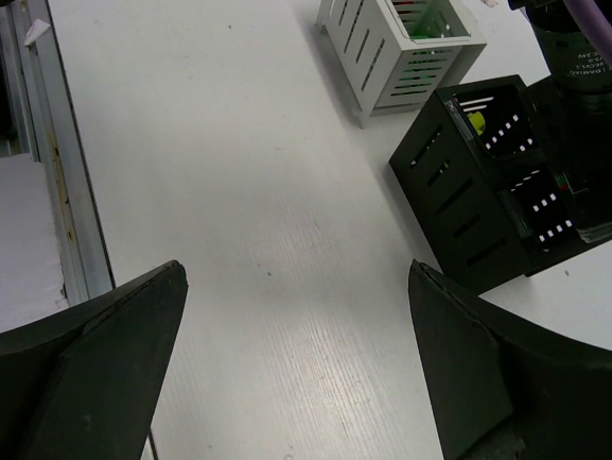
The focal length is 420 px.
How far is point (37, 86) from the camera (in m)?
0.47
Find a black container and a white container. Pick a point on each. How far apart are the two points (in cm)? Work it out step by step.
Black container: at (482, 191), depth ~ 37.2 cm
White container: at (406, 38), depth ~ 41.8 cm
Offset across the image ~ 16.8 cm
Depth offset = 41.8 - 37.2 = 4.6 cm
Distance = sqrt(offset across the image**2 + depth offset**2) = sqrt(16.8**2 + 4.6**2) = 17.4 cm
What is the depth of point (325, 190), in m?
0.48
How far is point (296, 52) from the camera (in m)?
0.56
